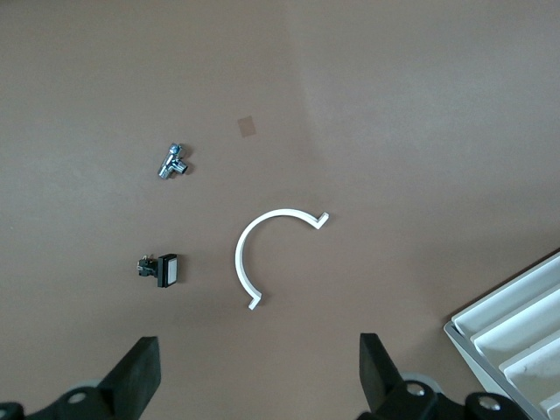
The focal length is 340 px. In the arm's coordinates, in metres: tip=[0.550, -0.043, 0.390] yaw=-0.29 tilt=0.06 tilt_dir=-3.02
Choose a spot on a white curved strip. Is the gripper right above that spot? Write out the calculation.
White curved strip: pixel (284, 212)
Going straight down, the gripper lands at: (289, 225)
Error right in the picture: about -0.006 m
Error up in the picture: about 0.022 m
Picture right, in the arm's axes = (cos(yaw), sin(yaw)) = (cos(-0.29), sin(-0.29)) = (0.958, -0.286)
Picture up, in the arm's axes = (-sin(yaw), cos(yaw)) = (0.286, 0.958)
Move = error right * picture right + error up * picture up = -0.006 * (0.958, -0.286) + 0.022 * (0.286, 0.958) = (0.001, 0.023) m
New position = tip + move = (0.550, -0.043) + (0.001, 0.023) = (0.551, -0.020) m
Length of the move = sqrt(0.001^2 + 0.023^2) = 0.023 m
Lined up (within 0.02 m)? 0.023 >= 0.02, so no
